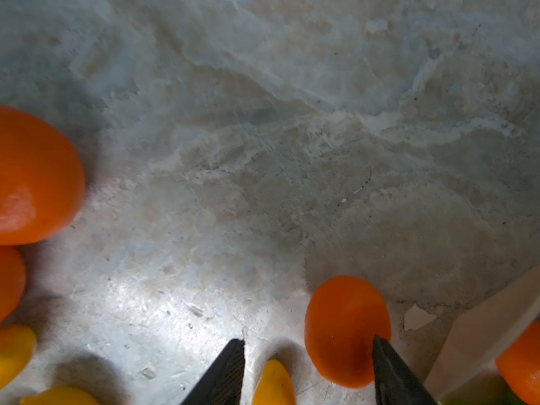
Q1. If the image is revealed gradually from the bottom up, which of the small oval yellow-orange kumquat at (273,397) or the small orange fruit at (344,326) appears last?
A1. the small orange fruit

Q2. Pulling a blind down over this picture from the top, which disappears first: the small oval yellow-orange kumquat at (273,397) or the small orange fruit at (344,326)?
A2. the small orange fruit

